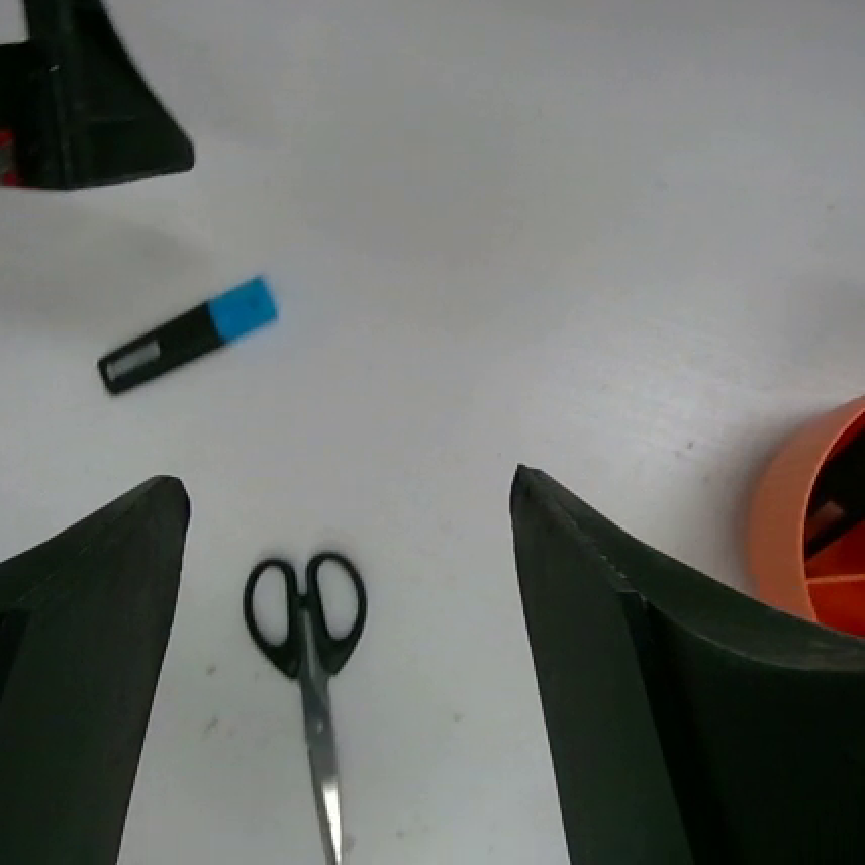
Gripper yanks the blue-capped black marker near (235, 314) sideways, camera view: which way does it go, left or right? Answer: right
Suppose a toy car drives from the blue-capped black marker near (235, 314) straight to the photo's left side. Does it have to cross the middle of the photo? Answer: no
